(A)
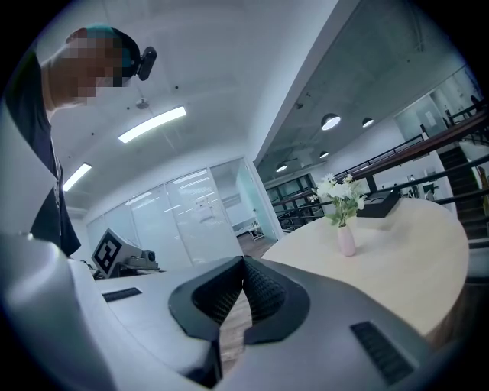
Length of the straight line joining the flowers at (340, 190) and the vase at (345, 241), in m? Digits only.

0.19

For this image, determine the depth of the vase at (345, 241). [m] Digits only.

0.33

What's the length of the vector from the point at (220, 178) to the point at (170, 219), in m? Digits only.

1.68

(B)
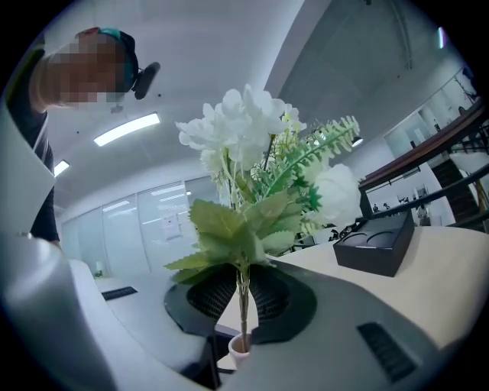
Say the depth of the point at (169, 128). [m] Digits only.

2.03

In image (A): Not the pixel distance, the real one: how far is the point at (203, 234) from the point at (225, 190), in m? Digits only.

1.76

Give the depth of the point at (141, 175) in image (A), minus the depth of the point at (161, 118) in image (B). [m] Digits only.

0.44

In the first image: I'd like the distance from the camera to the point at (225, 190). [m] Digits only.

3.74

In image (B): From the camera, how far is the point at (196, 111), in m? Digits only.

2.02

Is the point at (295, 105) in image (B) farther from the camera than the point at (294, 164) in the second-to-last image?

no

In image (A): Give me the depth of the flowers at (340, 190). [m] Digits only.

0.33

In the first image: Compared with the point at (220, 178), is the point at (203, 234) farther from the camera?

no

